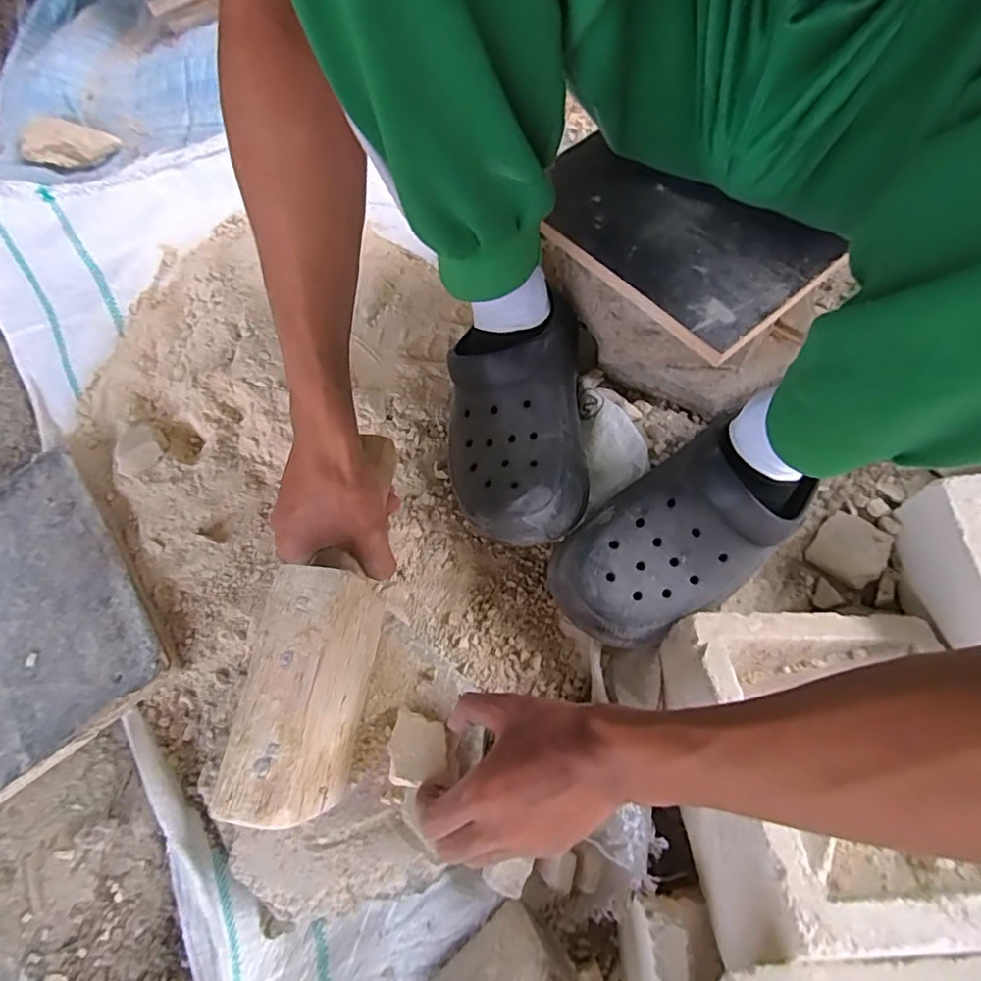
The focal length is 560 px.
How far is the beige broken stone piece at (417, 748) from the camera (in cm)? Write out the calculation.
Edge pixels: (407, 709), (407, 787)
Physical size: about 5.4 cm
Size in pixels = 787 - 709 = 78 px
Distance from the camera = focal length * physical size / size in pixels = 560 * 5.4 / 78 = 38.8 cm
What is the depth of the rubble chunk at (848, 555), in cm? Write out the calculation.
Edge pixels: (817, 530), (885, 570)
Physical size: about 6.9 cm
Size in pixels = sqrt((885 - 817)^2 + (570 - 530)^2) = 79 px
Distance from the camera = focal length * physical size / size in pixels = 560 * 6.9 / 79 = 48.9 cm
